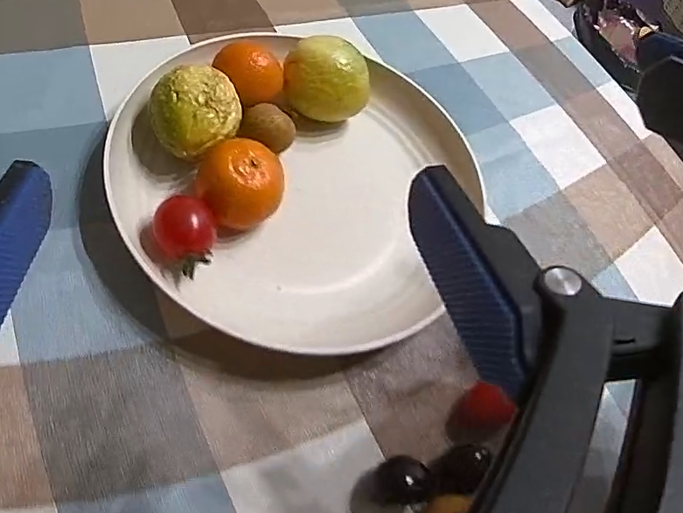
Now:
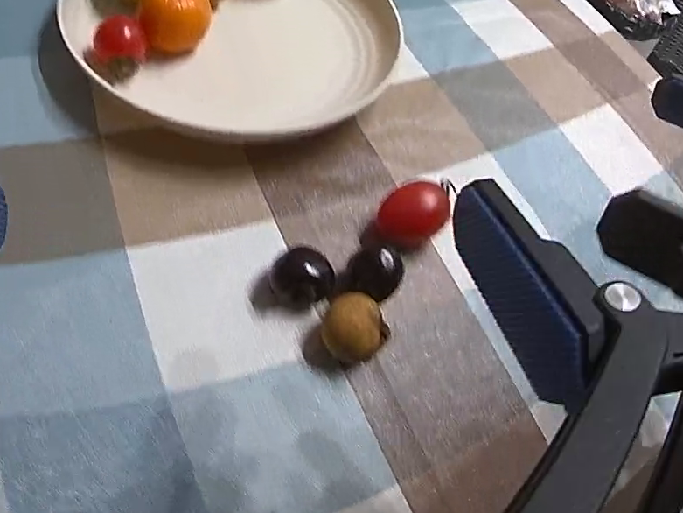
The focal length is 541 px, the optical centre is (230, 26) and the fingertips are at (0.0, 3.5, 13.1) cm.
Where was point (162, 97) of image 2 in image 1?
[236, 287]
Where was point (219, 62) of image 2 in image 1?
[293, 233]
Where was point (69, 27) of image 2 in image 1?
[114, 189]
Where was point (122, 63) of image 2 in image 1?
[193, 260]
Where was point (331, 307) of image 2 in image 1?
[428, 508]
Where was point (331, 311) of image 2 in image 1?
[428, 511]
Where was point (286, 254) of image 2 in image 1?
[384, 463]
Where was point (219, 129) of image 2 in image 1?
[305, 346]
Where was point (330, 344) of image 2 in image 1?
out of view
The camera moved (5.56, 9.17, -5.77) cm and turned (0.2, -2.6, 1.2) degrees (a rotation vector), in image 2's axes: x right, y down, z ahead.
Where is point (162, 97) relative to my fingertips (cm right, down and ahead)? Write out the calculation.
In image 1: (236, 287)
Lens distortion: too large to triangulate
Depth by eye ≈ 30.3 cm
Right of the camera = (x − centre x) × depth ÷ focal length = (162 − 230) × 30.3 ÷ 541 = -3.8 cm
Down from the camera = (y − centre y) × depth ÷ focal length = (97 − 26) × 30.3 ÷ 541 = 4.0 cm
From the fingertips = (right, down, depth) − fingertips = (-3.8, 4.0, 30.3) − (0.0, 3.5, 13.1) = (-3.8, 0.5, 17.2) cm
Is that point where the fingertips would close? no
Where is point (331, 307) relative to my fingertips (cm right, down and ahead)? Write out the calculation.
In image 1: (428, 508)
Lens distortion: too large to triangulate
Depth by eye ≈ 20.3 cm
Right of the camera ≈ 4.2 cm
Down from the camera ≈ 11.8 cm
From the fingertips = (right, down, depth) − fingertips = (4.2, 11.8, 20.3) − (0.0, 3.5, 13.1) = (4.2, 8.3, 7.2) cm
Is that point where the fingertips would close? no
